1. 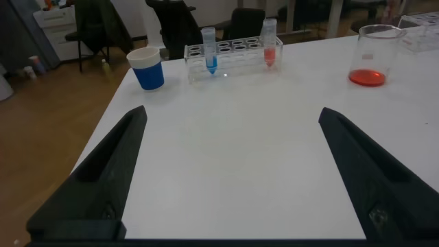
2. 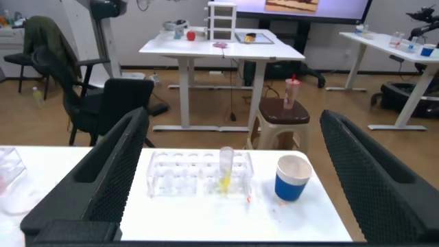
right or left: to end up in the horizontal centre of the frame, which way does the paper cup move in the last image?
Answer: left
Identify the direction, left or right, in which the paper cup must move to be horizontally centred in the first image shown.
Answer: right
